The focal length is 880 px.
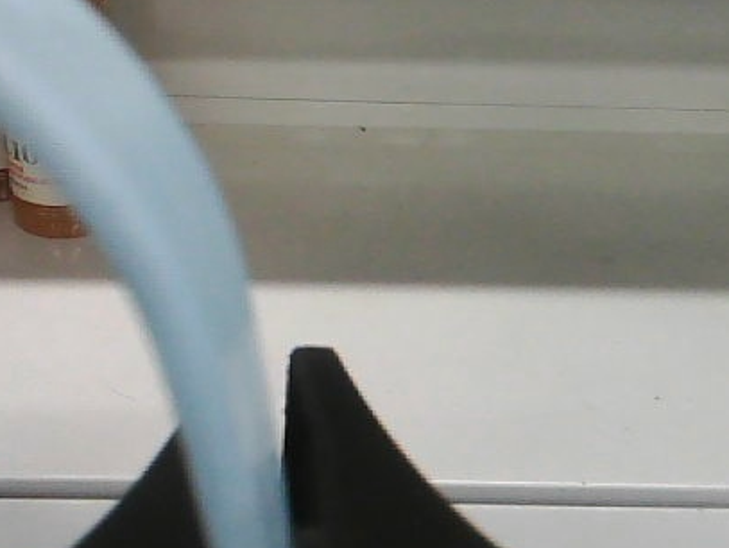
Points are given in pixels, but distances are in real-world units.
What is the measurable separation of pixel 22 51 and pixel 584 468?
0.34 m

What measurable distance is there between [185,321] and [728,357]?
1.390 feet

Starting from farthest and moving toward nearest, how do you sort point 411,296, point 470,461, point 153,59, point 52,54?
point 153,59
point 411,296
point 470,461
point 52,54

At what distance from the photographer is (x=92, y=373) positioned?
1.251 feet

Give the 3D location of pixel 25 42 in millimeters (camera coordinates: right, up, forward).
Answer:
(-29, 20, 73)

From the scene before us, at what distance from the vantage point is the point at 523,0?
60.8 cm

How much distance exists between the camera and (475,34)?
0.62 m

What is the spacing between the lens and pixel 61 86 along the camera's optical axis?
0.243ft

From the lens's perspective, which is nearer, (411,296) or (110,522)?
(110,522)

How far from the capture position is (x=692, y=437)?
40.4 cm

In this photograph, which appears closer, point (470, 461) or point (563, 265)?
point (470, 461)

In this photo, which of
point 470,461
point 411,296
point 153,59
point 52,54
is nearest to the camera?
point 52,54

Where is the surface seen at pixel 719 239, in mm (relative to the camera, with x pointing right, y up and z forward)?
(211, 22, 558)

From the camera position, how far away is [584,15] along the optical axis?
61.8cm

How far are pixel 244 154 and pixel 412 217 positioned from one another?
0.12m

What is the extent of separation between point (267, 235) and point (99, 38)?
1.309ft

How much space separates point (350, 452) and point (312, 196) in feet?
1.46

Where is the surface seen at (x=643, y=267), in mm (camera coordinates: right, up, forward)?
(155, 5, 517)

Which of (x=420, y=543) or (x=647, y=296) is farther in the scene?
(x=647, y=296)

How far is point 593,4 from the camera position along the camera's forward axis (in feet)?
2.01

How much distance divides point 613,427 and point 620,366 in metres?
0.04

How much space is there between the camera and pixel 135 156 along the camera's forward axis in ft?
0.26

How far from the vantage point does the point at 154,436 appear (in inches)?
14.07
